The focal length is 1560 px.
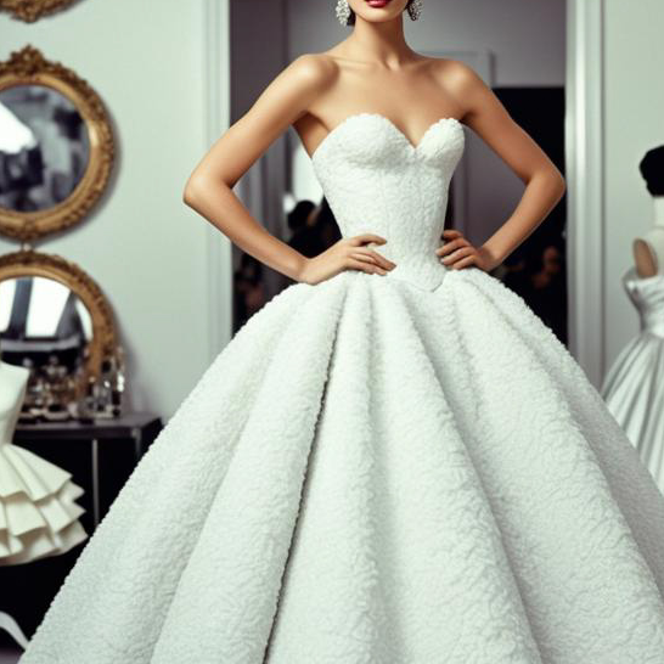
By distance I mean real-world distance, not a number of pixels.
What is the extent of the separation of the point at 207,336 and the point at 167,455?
2832 mm

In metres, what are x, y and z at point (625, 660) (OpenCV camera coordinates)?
(0.70, 0.79, 3.72)

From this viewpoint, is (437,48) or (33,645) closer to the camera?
(33,645)

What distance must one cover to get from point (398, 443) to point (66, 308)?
3349 mm

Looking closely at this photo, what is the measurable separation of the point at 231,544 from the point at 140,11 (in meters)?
3.71

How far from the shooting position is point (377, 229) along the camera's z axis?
4.20 metres

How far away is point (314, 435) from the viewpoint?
3.88 m

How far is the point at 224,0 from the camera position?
6812mm

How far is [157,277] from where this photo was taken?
6.91 metres

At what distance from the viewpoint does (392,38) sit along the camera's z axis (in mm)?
4333

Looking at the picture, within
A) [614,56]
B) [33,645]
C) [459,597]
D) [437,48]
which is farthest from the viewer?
[437,48]

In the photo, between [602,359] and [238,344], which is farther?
[602,359]

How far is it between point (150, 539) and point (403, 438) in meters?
0.69

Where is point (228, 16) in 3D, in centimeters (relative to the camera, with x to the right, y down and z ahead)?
(-45, -136, 675)

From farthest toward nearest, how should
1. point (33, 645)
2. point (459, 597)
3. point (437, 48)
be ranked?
1. point (437, 48)
2. point (33, 645)
3. point (459, 597)

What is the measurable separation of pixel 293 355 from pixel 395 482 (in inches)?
16.7

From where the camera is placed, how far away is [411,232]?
4.21m

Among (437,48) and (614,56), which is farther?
(437,48)

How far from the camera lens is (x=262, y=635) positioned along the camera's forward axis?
3667 mm

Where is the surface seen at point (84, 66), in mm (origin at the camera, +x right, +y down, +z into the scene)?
(-1077, -1158, 6875)

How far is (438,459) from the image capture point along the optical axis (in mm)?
3736

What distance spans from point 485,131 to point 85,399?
2.85m

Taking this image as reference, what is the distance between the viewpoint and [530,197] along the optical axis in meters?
4.53
